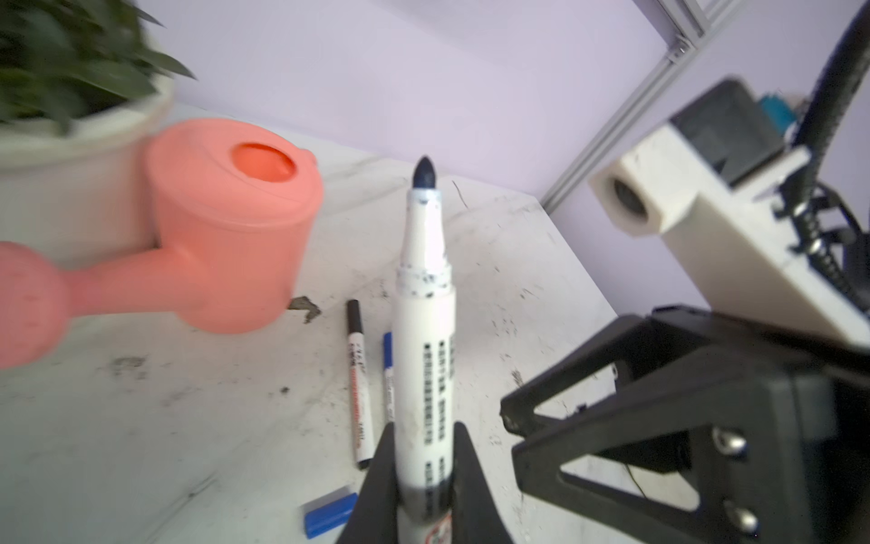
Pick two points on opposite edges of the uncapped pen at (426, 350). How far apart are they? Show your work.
Actual span ≈ 1.2 cm
Opposite edges: (392, 350), (453, 351)
Span in the image = √((453 - 392)² + (351 - 350)²) = 61 px
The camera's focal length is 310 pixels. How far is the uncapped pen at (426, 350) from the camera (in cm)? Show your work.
Distance from the camera = focal length × actual span / span in the image = 310 × 1.2 / 61 = 6.1 cm
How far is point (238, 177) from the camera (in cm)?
18.3
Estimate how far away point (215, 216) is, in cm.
16.3
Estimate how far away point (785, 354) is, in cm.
9.1
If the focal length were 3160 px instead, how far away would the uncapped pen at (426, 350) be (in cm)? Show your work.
Distance from the camera = focal length × actual span / span in the image = 3160 × 1.2 / 61 = 62.2 cm
